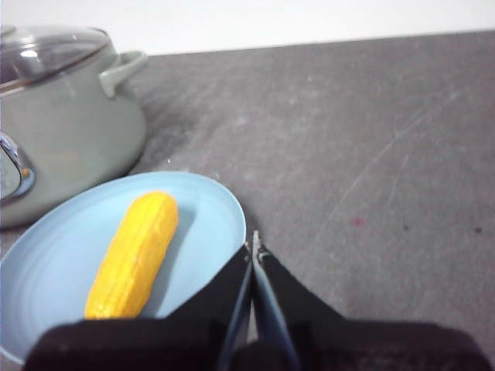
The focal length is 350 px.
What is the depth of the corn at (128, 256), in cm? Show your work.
Real span ≈ 4.0 cm
Edge pixels: (108, 248), (158, 268)
Span in the image = sqrt((158 - 108)^2 + (268 - 248)^2) = 54 px
Distance = focal length * real span / span in the image = 350 * 4.0 / 54 = 25.9 cm
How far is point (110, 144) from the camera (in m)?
0.36
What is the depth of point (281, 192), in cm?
34.5
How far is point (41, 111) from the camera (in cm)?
29.9
